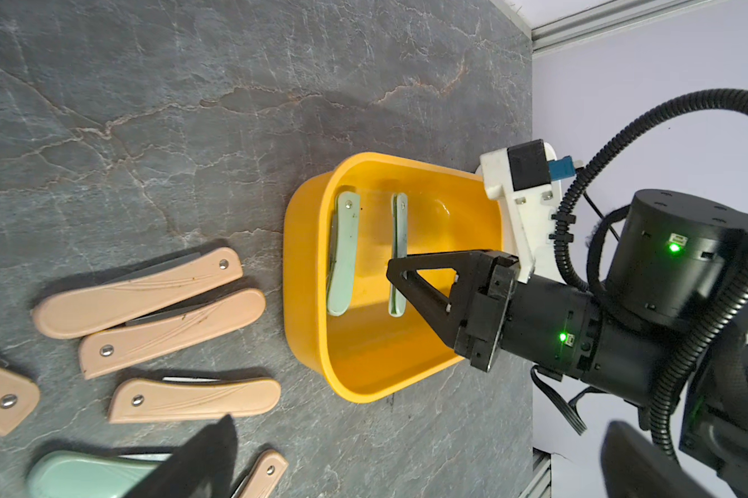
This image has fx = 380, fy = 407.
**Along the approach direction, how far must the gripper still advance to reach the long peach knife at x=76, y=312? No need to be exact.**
It's 9cm.

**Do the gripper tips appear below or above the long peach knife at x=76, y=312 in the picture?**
The gripper tips appear below the long peach knife at x=76, y=312 in the picture.

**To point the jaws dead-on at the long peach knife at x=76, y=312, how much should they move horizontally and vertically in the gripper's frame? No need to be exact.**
It's 16cm left and 3cm down in the gripper's frame.

